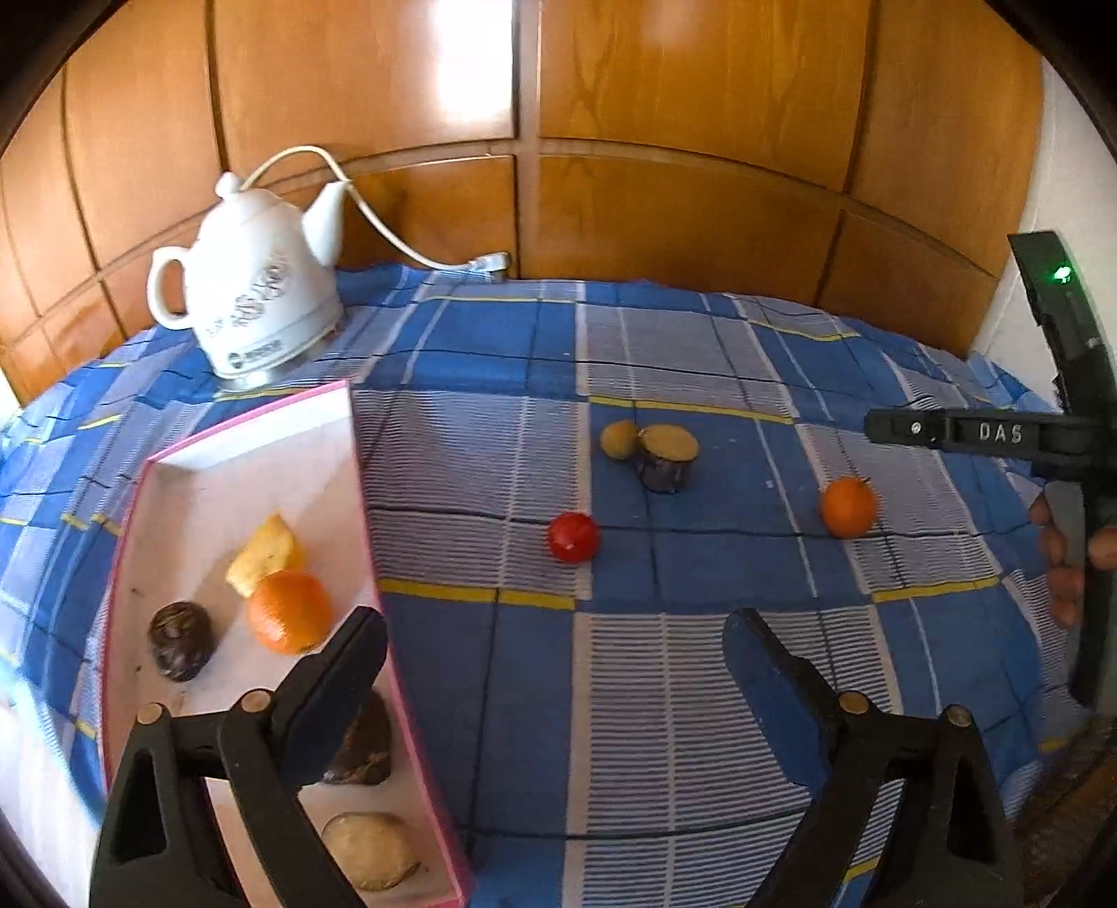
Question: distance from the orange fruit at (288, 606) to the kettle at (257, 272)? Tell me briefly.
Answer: roughly 27.5 centimeters

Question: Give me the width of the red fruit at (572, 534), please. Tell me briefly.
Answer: 2.5 centimeters or so.

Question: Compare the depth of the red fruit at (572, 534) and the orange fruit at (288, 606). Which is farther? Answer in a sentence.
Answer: My answer is the red fruit.

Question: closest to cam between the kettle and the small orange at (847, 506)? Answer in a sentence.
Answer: The small orange is the nearer one.

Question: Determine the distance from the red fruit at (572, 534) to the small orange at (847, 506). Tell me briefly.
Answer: Approximately 16.5 centimeters.

